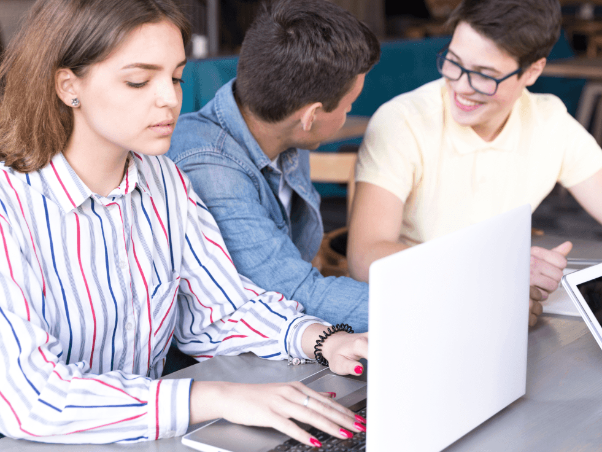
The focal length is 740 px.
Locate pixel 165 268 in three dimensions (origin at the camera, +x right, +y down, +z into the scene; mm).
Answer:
(-220, 68, 1209)

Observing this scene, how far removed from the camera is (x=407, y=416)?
802 millimetres

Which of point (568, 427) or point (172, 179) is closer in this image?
point (568, 427)

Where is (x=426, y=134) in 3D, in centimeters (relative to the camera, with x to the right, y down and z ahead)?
(30, -22, 182)

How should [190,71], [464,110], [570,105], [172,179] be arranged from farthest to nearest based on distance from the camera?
[570,105] → [190,71] → [464,110] → [172,179]

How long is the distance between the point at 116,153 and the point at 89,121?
73mm

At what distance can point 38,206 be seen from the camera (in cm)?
105

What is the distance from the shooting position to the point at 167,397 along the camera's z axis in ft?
3.08

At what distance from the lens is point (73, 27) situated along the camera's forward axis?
1.02m

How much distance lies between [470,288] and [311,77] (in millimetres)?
717

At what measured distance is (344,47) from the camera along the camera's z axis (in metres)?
1.44

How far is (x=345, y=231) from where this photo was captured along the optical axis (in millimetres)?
2260

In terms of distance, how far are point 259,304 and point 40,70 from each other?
51cm

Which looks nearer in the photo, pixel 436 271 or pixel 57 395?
pixel 436 271

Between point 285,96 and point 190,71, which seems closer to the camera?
point 285,96

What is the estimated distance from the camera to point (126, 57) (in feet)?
3.32

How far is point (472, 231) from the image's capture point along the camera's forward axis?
0.83 meters

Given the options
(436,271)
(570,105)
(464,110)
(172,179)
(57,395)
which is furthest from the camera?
(570,105)

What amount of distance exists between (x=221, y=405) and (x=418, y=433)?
25 cm

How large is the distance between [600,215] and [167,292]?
1212 mm

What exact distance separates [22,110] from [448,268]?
66cm

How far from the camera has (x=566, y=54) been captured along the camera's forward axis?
22.2 ft

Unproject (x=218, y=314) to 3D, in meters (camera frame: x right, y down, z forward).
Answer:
(-0.14, 0.15, 1.24)
